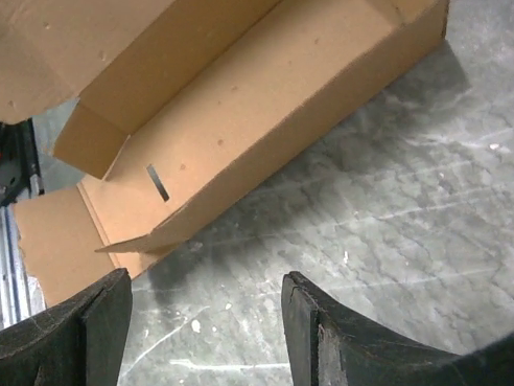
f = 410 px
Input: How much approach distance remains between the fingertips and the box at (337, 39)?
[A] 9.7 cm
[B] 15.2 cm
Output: B
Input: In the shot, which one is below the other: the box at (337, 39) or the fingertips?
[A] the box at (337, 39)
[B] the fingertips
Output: B
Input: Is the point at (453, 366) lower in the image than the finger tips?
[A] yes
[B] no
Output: A
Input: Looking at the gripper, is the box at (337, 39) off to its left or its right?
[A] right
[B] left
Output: A
